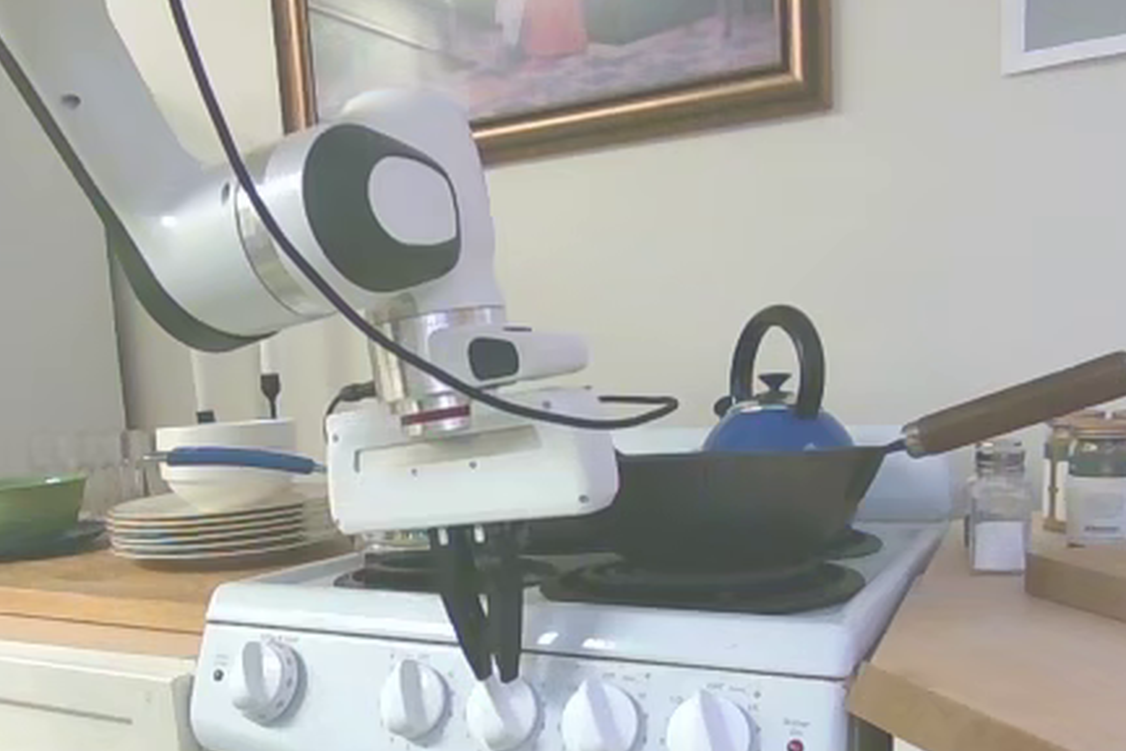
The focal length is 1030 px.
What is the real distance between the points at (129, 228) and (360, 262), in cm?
13.9
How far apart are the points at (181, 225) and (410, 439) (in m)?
0.18
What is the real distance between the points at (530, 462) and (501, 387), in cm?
4.6
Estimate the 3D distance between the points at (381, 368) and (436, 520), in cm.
9.8
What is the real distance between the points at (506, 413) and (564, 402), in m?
0.04
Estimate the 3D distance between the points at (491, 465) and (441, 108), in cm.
20.5
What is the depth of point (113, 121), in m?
0.53
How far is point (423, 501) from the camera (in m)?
0.64
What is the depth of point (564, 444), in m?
0.57
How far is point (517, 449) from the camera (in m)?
0.59
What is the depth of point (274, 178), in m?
0.51
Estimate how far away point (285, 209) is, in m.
0.50
